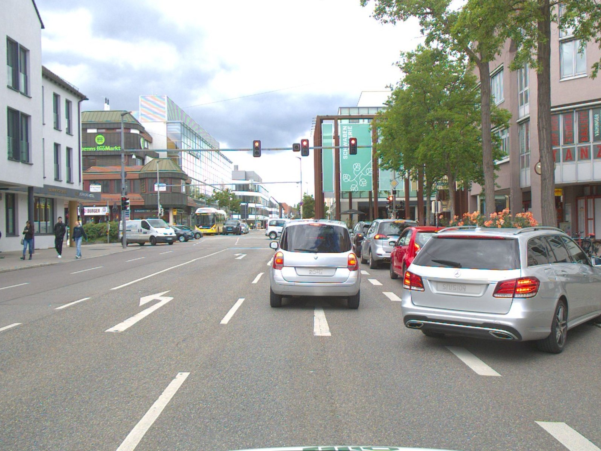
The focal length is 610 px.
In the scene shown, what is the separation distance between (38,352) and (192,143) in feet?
107

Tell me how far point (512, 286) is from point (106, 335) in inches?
206

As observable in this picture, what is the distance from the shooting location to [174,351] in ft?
23.6

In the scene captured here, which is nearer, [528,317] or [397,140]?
[528,317]

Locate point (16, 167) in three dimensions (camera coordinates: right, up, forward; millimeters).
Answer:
(-13514, 2655, 29321)

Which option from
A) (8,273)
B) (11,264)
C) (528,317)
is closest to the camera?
(528,317)

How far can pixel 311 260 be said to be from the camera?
35.1 feet

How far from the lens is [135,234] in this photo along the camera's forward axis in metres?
47.4

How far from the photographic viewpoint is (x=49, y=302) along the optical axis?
11683 mm

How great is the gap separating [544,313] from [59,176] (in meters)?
39.6

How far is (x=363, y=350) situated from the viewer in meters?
7.41

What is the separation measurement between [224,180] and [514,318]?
2528 inches

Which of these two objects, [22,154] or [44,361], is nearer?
[44,361]

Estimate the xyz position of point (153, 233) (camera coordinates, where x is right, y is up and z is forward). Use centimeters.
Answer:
(-1106, -58, 4615)

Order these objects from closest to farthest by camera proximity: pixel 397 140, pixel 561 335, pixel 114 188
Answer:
pixel 561 335
pixel 397 140
pixel 114 188

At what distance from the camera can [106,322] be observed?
30.1ft

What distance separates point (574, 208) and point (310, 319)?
98.5 feet

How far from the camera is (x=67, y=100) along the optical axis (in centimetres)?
4265

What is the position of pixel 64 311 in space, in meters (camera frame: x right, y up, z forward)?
(-3.97, -1.37, 10.35)

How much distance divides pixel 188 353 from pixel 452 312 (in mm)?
3129

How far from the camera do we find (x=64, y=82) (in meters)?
43.9

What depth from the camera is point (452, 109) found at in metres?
28.0

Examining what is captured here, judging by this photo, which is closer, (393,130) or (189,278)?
(189,278)
